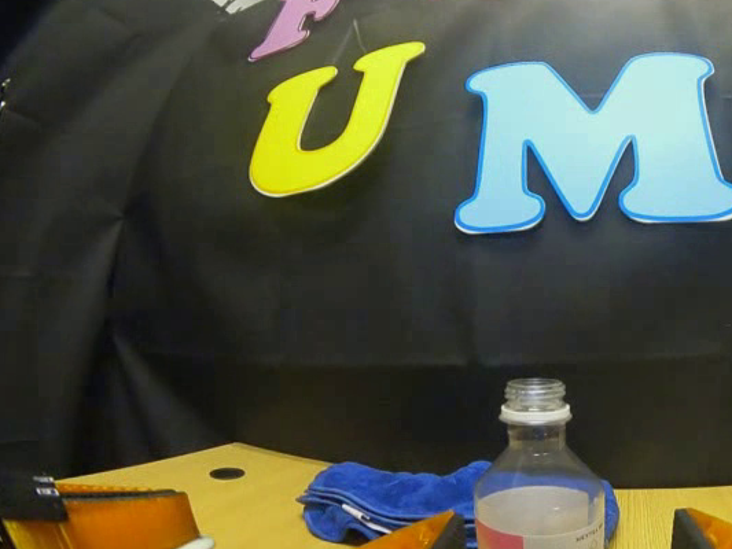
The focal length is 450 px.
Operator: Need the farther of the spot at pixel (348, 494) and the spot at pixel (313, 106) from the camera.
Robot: the spot at pixel (313, 106)
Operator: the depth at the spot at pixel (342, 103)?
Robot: 71.8 centimetres
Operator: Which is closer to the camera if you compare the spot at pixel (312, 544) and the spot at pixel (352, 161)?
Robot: the spot at pixel (312, 544)
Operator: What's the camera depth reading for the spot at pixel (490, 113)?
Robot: 55.1 centimetres
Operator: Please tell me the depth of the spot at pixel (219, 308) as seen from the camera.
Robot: 75.0 centimetres
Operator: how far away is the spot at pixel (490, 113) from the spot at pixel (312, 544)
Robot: 60.7 centimetres
